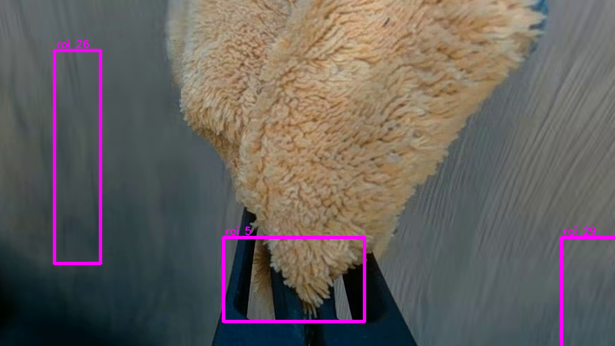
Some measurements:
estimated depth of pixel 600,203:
44.4 cm
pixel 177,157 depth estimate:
40.1 cm
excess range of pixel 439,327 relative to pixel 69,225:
8.5 cm
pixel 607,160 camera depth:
42.4 cm
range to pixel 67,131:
38.3 cm
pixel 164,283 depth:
46.7 cm
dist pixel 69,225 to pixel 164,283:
11.7 cm
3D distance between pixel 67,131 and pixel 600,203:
50.3 cm
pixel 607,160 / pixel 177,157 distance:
38.9 cm
